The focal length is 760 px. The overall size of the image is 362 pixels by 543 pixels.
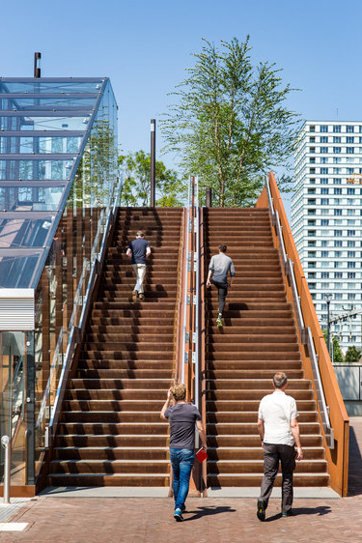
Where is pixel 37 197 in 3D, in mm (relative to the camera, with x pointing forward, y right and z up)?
(12695, -2421, 1243)

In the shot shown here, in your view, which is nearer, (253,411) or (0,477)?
(0,477)

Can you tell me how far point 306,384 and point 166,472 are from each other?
3070 mm

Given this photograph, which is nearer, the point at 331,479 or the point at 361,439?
the point at 331,479

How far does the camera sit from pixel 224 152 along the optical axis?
3365 cm

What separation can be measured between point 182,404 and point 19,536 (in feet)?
7.62

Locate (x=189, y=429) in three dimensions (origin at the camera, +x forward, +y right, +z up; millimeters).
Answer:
(8712, 100, -1819)

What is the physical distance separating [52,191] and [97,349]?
3.00m

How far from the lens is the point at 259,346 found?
1373 centimetres

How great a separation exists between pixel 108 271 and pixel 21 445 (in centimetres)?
779

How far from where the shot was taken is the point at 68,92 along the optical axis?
59.3ft

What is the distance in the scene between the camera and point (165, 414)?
8.87 m

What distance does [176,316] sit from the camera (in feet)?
49.2

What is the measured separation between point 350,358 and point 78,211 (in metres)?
60.5

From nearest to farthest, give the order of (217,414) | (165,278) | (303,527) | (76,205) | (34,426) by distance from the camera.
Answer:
(303,527) < (34,426) < (217,414) < (76,205) < (165,278)

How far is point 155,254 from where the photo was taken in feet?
59.5

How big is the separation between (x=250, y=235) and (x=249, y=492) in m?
9.74

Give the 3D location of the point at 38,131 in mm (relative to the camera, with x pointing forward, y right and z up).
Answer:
(15486, -2933, 2864)

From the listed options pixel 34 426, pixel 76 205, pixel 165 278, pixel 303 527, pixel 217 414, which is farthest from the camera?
pixel 165 278

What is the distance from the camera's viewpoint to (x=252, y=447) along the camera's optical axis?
36.8 feet

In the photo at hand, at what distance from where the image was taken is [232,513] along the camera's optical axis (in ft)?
29.3

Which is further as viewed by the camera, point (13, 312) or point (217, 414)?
point (217, 414)

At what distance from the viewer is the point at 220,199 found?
33739 mm
